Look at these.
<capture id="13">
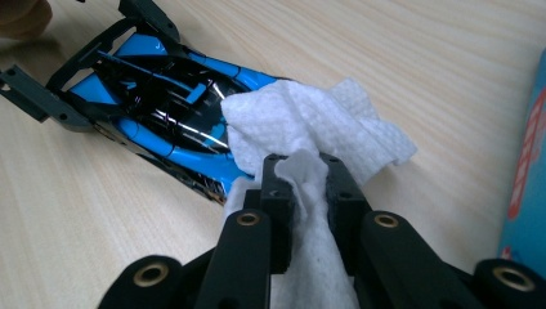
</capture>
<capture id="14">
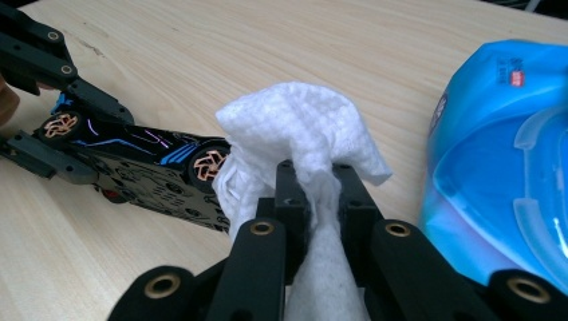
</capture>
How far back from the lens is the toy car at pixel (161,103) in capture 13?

About 13.3 cm.

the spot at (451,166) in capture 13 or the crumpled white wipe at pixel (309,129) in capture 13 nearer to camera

The crumpled white wipe at pixel (309,129) in capture 13 is nearer.

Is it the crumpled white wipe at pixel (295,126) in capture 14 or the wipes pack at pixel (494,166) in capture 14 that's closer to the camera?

The crumpled white wipe is closer.

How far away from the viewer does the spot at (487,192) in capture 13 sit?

Depth: 11.9 cm.

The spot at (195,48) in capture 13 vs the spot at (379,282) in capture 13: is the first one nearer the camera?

no

